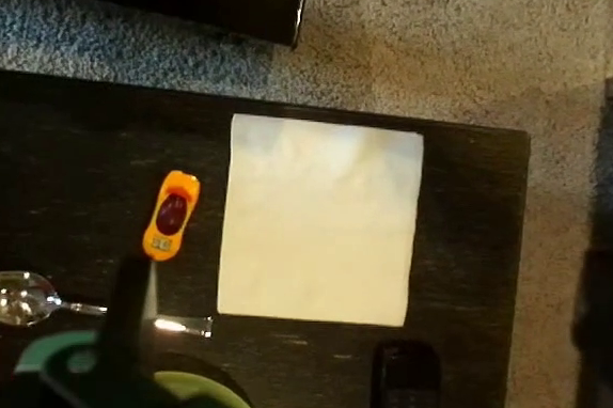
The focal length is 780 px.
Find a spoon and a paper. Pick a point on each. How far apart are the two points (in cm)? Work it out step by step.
Spoon: pixel (14, 298), depth: about 62.1 cm
Paper: pixel (323, 193), depth: about 66.3 cm
Offset across the image: about 26.3 cm
Depth offset = 66.3 - 62.1 = 4.2 cm
Distance = sqrt(offset across the image^2 + depth offset^2) = sqrt(26.3^2 + 4.2^2) = 26.6 cm
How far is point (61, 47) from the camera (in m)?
1.041
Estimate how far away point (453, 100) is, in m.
1.097
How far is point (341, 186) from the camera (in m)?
0.665
